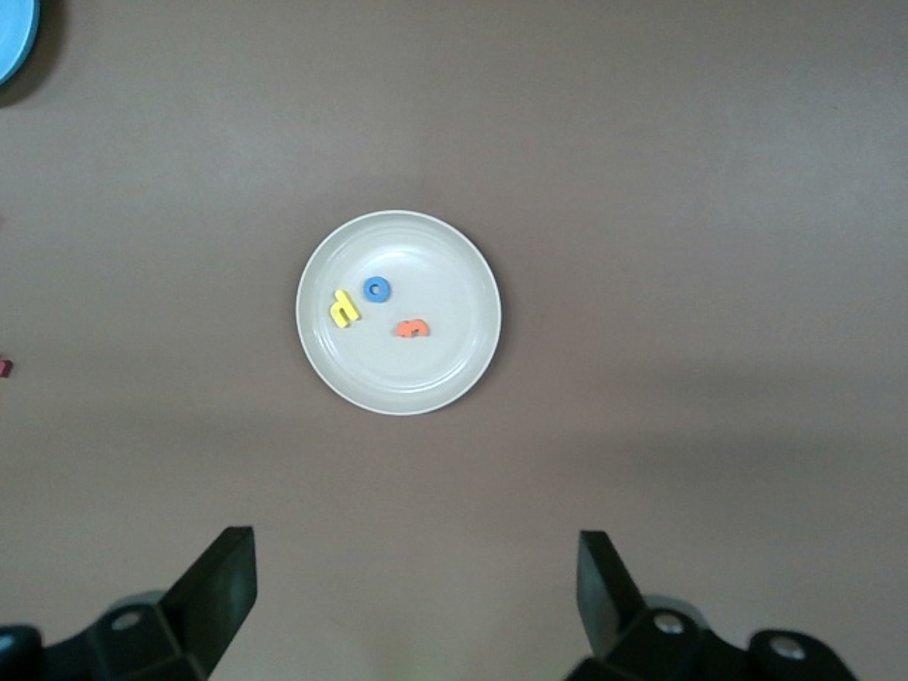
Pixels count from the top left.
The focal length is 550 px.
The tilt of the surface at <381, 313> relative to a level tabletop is 2 degrees.
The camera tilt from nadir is 12 degrees.
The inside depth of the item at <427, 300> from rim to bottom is 0.8 inches.
